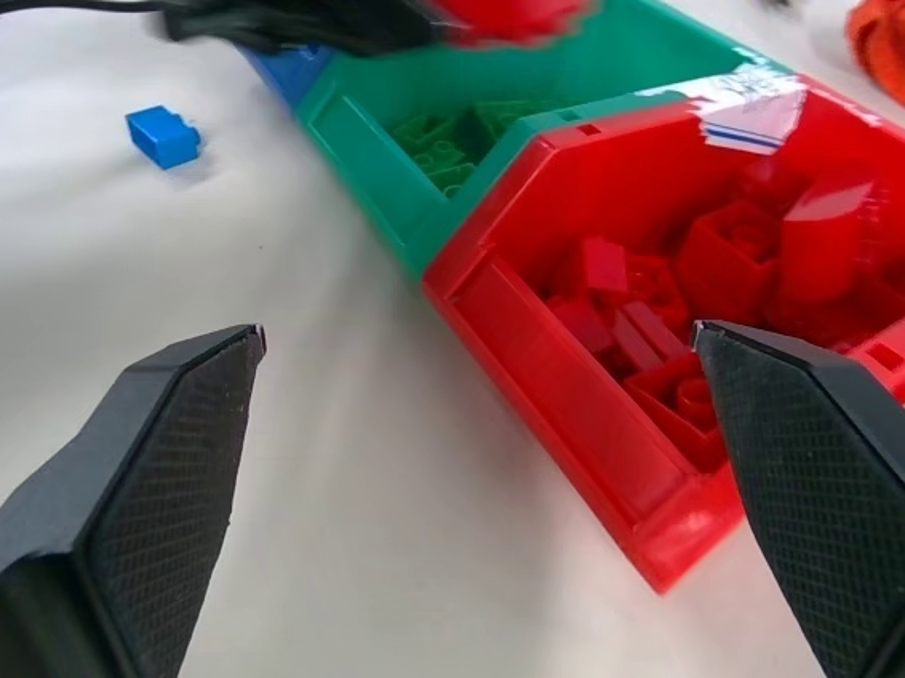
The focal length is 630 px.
The small blue block at (160, 133) is roughly 3.3 cm across.
Relative to the camera, the small blue block at (160, 133) sits at a depth of 29.8 cm.
